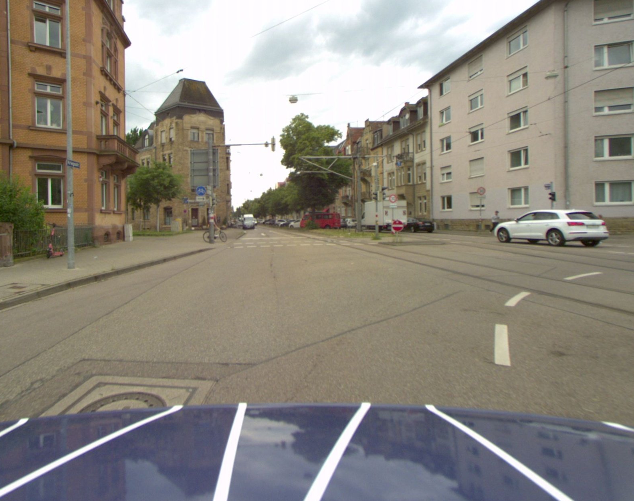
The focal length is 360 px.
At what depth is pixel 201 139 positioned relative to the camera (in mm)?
46849

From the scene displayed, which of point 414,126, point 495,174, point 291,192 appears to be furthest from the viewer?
point 291,192

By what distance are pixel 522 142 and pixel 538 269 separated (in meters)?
21.3

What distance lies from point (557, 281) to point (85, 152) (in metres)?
18.0

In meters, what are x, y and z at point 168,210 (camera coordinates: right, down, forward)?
(-21.02, -5.52, 47.63)

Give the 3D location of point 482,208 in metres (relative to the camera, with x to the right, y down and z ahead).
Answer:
(13.48, -3.74, 34.61)

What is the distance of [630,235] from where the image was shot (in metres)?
27.3

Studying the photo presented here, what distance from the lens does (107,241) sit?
17.9 metres

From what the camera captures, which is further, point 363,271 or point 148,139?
point 148,139

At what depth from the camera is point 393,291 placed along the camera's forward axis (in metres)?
8.55

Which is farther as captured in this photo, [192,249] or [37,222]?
[192,249]

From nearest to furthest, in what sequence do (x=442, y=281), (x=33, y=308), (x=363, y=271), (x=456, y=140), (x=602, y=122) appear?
(x=33, y=308)
(x=442, y=281)
(x=363, y=271)
(x=602, y=122)
(x=456, y=140)

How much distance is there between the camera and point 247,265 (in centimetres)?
1273

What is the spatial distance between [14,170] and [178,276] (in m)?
10.3

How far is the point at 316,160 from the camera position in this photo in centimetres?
3373

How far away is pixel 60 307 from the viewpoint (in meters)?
6.40

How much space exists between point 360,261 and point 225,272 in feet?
16.7

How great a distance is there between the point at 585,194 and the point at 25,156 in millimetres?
32532

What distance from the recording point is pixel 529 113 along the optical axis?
2887 centimetres

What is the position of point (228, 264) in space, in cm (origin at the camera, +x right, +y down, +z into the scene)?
(-328, 51, 1274)

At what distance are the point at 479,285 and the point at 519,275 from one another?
2166 mm

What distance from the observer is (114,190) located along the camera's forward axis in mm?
18662

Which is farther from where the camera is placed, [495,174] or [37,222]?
[495,174]
